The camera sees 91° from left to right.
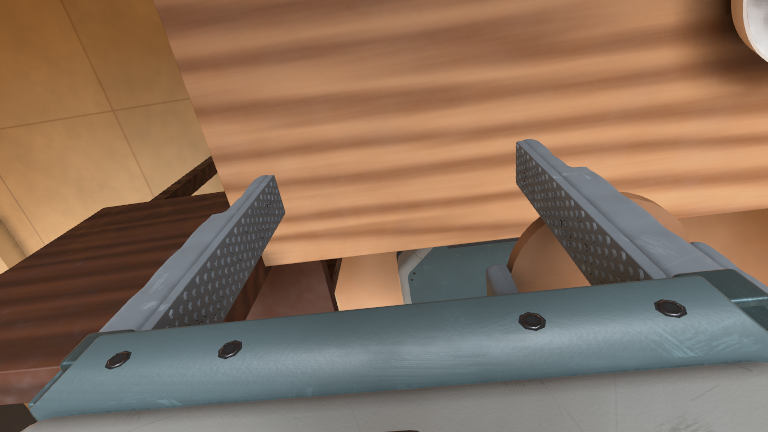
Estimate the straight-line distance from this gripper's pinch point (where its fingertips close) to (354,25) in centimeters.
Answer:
28.9

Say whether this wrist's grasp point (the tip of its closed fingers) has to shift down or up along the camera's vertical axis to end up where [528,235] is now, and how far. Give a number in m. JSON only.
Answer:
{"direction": "down", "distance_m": 0.030}

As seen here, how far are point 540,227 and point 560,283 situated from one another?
3.7 cm

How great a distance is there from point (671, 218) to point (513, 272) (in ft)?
0.254

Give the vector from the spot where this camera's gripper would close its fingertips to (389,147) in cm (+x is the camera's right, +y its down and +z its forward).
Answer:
(0.1, -6.7, 27.6)

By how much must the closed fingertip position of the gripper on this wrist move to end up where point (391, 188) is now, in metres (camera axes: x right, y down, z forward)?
(0.004, -0.017, 0.302)

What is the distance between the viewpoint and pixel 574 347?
6.4 cm

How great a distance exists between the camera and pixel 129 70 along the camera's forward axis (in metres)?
1.137

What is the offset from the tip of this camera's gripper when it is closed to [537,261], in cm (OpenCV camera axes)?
(7.3, 4.4, -1.2)

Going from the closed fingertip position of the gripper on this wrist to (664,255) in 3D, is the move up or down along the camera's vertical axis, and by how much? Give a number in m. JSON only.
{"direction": "down", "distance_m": 0.030}

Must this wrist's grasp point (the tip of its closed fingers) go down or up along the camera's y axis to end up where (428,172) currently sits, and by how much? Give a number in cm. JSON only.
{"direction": "up", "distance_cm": 3.7}

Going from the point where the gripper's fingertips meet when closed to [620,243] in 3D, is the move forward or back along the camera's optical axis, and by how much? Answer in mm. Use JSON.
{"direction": "back", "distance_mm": 102}

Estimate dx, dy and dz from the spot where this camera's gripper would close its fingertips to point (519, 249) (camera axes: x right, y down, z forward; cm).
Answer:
(6.3, 3.7, -1.3)

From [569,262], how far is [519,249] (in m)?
0.027

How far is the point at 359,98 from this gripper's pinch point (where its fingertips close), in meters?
0.280

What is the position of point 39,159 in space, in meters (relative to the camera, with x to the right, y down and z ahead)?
(-1.156, -0.190, 1.275)

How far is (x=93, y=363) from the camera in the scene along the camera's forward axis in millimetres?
78

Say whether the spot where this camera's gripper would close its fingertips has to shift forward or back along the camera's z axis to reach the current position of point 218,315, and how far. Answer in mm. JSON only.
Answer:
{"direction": "back", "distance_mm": 72}

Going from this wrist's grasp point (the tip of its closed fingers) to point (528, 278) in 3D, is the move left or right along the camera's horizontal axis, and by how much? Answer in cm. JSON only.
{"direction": "right", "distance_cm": 7.0}

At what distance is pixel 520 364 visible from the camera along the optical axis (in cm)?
6.2
